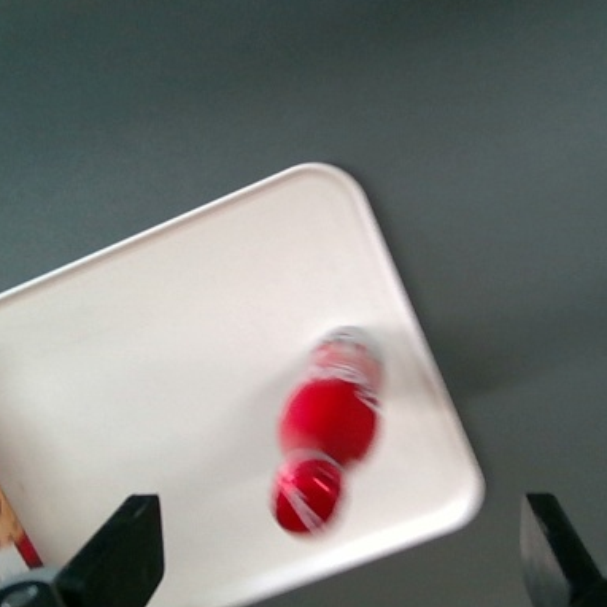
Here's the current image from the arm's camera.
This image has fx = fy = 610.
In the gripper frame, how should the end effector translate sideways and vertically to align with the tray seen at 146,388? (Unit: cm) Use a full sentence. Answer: The alignment correction needed for the tray seen at 146,388 in the gripper's frame is 14.7cm to the left and 4.4cm down.
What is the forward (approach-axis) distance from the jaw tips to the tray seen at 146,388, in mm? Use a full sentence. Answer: The fingertips would draw level with the tray seen at 146,388 after a forward move of 258mm.
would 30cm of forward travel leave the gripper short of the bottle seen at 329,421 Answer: no
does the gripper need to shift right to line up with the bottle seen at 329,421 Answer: no
